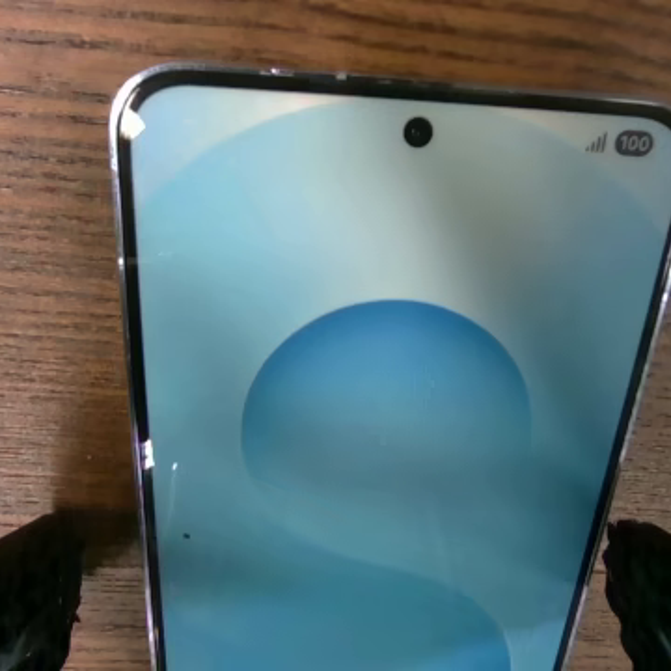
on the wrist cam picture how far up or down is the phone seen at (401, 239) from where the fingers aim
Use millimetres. 49 mm up
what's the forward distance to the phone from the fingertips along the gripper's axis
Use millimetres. approximately 7 mm
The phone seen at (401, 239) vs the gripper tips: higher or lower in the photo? higher
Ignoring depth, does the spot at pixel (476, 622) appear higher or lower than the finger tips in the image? lower
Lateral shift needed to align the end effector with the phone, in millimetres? 7 mm right
